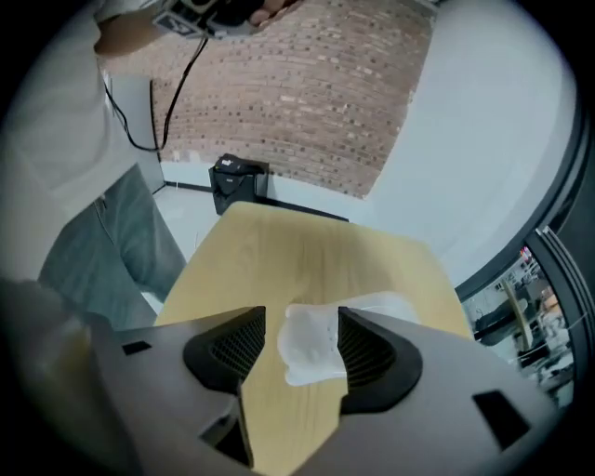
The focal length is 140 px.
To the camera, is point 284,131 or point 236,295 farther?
point 284,131

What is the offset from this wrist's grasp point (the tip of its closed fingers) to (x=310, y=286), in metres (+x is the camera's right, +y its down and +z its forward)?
(0.026, 0.021, 0.099)

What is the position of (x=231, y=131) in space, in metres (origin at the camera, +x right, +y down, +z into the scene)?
(-0.649, -1.045, 1.114)

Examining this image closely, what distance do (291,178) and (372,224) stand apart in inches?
36.90

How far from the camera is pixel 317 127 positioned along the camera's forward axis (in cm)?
105.1

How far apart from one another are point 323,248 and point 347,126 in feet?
4.264

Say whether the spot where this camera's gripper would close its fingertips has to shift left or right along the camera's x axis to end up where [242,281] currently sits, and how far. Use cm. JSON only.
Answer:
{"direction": "left", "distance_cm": 7.3}

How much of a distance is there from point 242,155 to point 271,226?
141.0 centimetres

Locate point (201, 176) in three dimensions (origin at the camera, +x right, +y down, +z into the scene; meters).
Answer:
(-1.145, -0.731, 1.396)

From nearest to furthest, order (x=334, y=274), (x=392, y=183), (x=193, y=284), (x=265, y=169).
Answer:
(x=193, y=284) → (x=334, y=274) → (x=392, y=183) → (x=265, y=169)

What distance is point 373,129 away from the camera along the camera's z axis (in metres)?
0.980

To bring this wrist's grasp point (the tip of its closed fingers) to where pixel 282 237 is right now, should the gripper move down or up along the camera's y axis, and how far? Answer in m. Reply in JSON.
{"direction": "up", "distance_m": 0.054}

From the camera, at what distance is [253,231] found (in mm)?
257

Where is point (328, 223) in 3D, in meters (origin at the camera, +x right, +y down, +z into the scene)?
(0.070, -0.033, 0.319)

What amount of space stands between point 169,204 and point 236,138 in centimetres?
103.6

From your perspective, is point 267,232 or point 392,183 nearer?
point 267,232

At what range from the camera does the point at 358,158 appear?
118.6 cm

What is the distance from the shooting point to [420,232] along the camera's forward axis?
66.1 centimetres

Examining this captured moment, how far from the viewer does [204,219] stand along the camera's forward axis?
3.980ft

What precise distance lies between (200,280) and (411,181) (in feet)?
3.938

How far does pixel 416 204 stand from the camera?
0.729m

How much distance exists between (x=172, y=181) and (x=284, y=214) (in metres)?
2.111

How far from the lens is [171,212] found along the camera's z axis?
118.1 centimetres

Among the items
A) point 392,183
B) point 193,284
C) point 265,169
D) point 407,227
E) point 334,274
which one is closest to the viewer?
point 193,284

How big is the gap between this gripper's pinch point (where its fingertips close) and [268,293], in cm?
8.9

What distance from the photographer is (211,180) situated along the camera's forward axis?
100.1cm

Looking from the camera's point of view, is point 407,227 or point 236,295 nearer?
point 236,295
